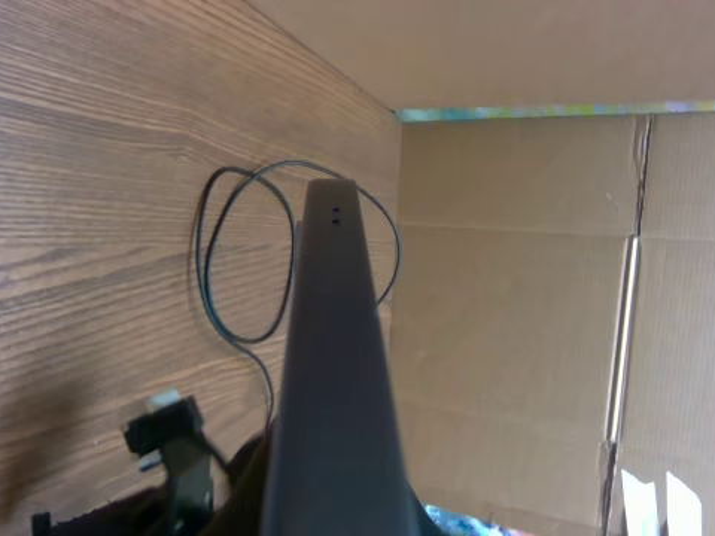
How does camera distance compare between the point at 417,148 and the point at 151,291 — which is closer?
the point at 151,291

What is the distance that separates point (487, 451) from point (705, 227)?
566 mm

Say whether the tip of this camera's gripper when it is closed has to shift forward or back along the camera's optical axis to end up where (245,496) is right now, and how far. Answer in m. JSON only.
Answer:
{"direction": "back", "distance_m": 0.032}

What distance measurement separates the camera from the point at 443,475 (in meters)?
1.027

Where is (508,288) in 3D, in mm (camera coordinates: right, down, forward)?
(292, 39, 953)

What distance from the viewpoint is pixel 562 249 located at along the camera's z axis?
915mm

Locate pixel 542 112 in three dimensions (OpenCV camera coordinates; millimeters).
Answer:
(344, -289, 914)

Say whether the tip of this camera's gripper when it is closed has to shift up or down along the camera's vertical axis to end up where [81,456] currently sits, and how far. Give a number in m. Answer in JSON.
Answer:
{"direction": "down", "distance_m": 0.109}

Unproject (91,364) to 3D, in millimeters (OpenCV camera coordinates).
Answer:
(-203, 73, 358)

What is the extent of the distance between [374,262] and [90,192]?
61.9cm

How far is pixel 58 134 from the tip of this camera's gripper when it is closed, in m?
0.325

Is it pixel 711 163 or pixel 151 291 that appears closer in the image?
pixel 151 291

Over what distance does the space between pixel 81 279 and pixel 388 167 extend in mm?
693

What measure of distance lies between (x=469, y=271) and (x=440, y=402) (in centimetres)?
28.2

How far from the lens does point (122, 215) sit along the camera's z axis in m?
0.375

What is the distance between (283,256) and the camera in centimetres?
61.3

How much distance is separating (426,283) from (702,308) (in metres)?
0.475

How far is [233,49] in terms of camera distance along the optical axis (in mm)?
487

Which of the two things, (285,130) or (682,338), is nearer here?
(285,130)

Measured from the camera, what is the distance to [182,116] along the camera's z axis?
428 mm

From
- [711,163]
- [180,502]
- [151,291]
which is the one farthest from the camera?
[711,163]

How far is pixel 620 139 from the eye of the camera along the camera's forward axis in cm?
87.1

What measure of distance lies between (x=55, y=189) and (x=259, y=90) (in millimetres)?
278

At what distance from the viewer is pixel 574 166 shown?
899 mm

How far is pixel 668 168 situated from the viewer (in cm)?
84.7

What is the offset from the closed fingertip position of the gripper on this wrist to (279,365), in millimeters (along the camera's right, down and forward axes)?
(-96, 92, 526)

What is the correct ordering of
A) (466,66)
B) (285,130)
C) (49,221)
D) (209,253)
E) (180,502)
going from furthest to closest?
1. (466,66)
2. (285,130)
3. (209,253)
4. (49,221)
5. (180,502)
